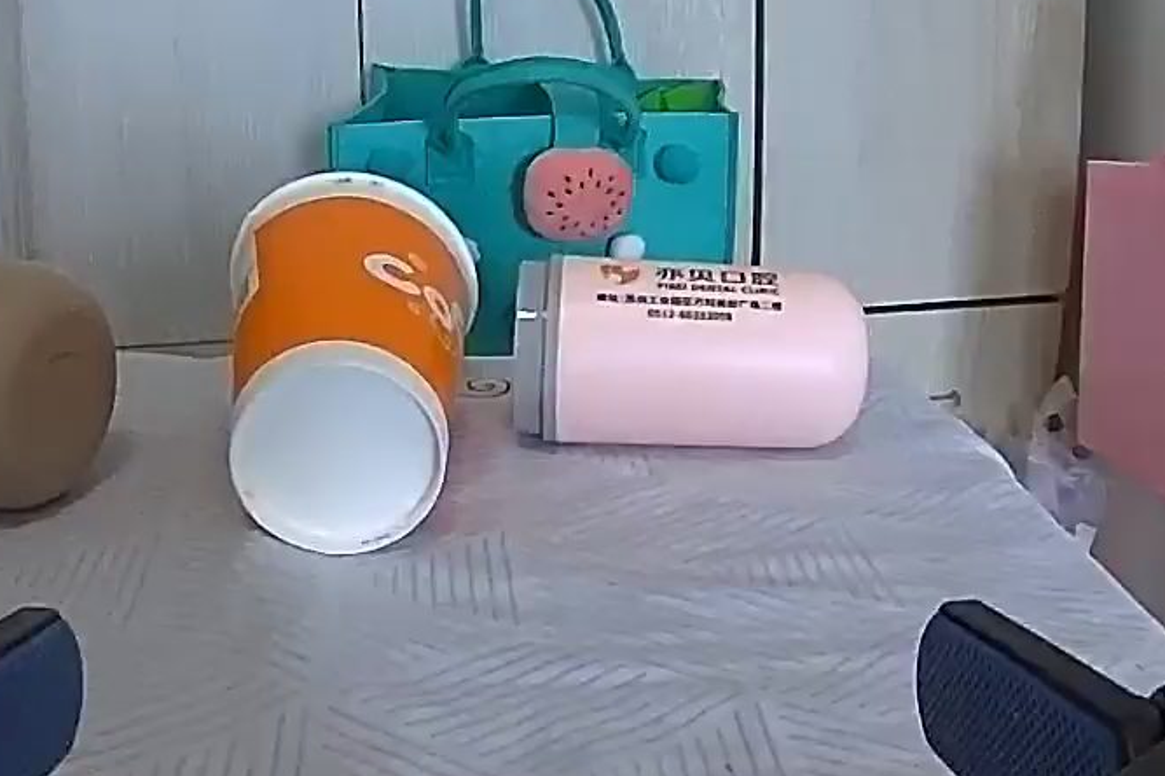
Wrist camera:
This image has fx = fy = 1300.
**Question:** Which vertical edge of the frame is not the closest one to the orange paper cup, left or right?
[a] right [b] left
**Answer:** [a]

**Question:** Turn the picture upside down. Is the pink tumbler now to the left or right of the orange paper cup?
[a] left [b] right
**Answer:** [a]

